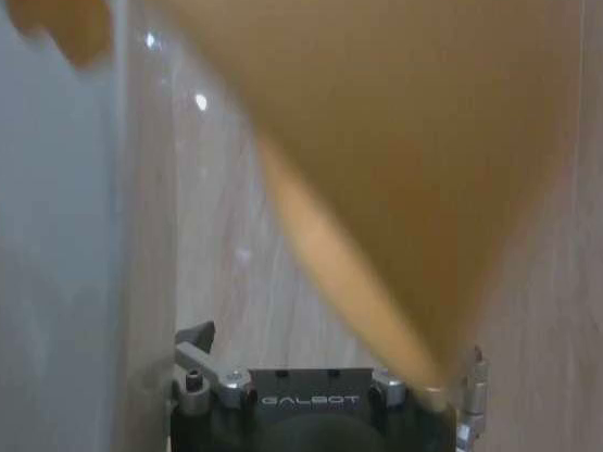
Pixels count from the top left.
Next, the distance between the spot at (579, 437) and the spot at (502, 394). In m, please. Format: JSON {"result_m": 0.06}
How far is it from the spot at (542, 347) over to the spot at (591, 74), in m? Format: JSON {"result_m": 0.18}
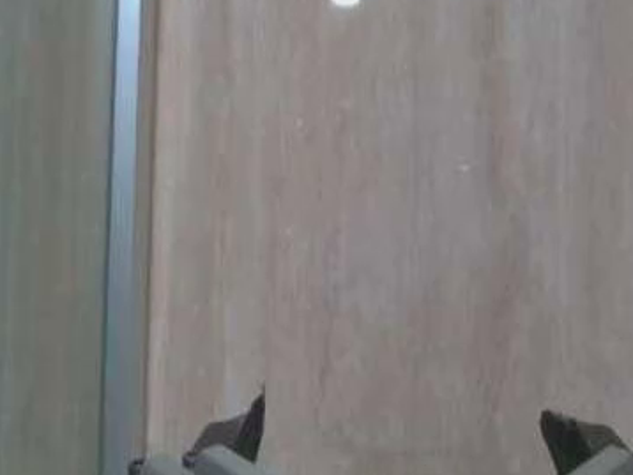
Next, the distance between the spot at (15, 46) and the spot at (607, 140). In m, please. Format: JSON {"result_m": 0.62}
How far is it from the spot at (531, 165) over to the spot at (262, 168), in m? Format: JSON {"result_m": 0.29}
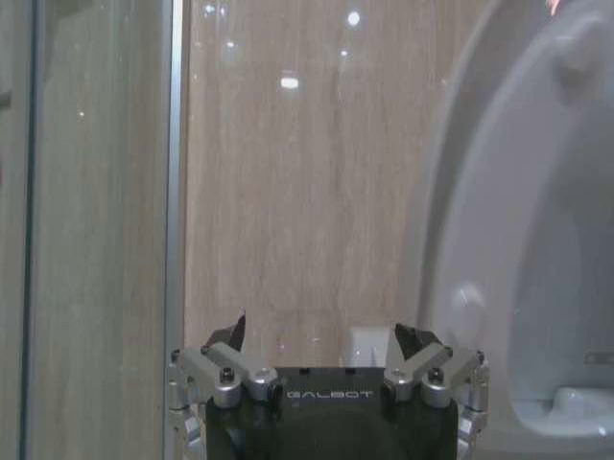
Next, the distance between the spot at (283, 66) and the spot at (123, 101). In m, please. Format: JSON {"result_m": 0.38}
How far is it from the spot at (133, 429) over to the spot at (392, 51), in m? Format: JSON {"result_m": 0.87}
